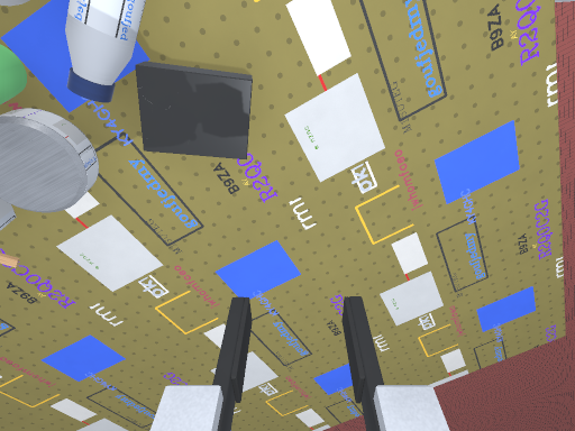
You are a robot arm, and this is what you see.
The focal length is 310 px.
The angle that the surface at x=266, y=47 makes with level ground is 0 deg.
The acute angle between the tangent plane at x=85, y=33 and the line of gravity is 82 deg.
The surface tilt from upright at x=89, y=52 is 72 deg.
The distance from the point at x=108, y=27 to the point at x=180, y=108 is 67 mm.
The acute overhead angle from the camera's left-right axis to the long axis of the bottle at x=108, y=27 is 63 deg.
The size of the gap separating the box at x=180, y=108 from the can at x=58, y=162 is 50 mm.
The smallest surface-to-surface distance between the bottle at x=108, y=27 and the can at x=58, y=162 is 36 mm.
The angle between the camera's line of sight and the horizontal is 58 deg.
